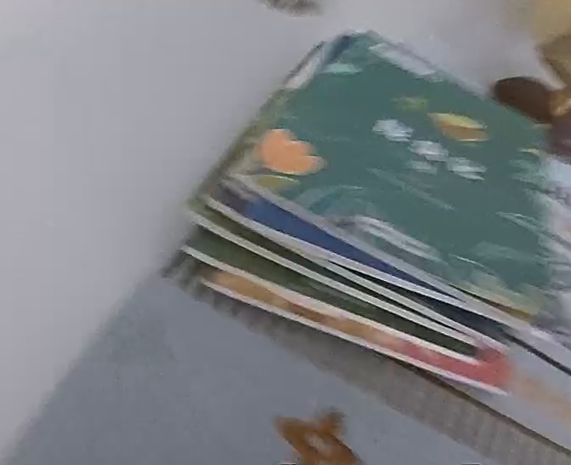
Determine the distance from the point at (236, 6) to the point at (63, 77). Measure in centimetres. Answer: Roughly 21.5 cm in a straight line.
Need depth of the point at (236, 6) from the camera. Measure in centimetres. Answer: That's 51.5 cm.
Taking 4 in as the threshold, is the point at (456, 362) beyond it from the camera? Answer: Yes.
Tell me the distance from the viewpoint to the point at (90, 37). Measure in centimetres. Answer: It's 42.1 cm away.
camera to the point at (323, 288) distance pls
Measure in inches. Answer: Close to 10.1 in.
